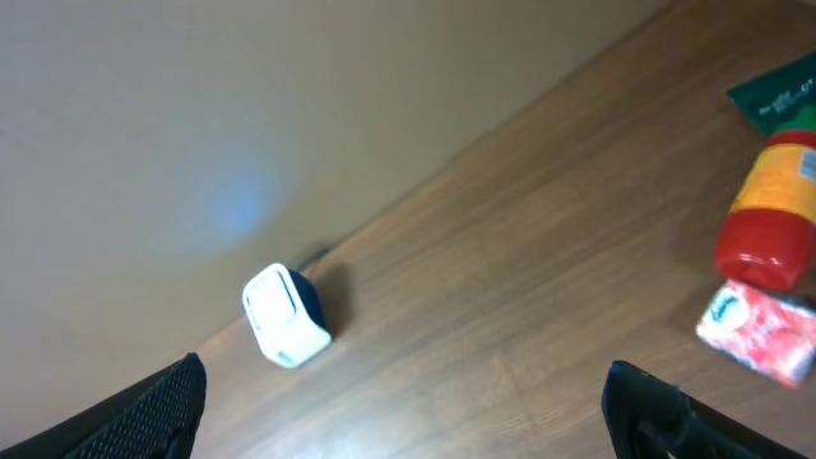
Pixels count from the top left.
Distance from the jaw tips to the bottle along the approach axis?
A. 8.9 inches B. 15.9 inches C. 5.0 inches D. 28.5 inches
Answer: A
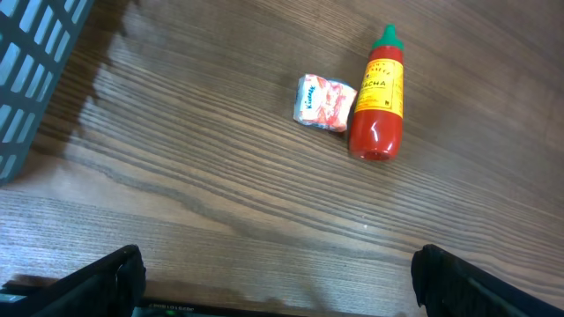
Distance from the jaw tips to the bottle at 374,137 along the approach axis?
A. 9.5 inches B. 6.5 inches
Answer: A
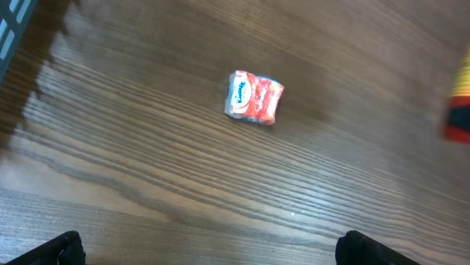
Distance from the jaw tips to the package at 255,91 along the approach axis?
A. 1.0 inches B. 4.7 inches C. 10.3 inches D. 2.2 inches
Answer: C
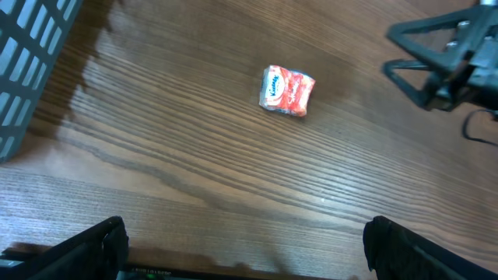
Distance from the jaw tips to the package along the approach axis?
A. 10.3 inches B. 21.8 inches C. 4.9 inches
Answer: A
